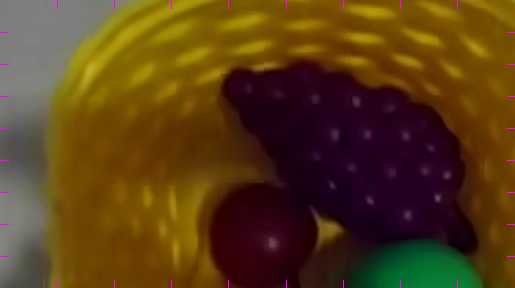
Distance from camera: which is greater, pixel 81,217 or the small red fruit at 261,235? The small red fruit at 261,235
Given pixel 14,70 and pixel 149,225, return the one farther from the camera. Pixel 14,70
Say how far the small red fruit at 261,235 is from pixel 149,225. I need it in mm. 53 millimetres
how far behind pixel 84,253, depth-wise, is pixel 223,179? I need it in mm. 77 millimetres
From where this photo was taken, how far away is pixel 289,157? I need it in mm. 238 millimetres
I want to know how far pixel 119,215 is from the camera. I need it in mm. 220 millimetres
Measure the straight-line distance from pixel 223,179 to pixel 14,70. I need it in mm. 161 millimetres
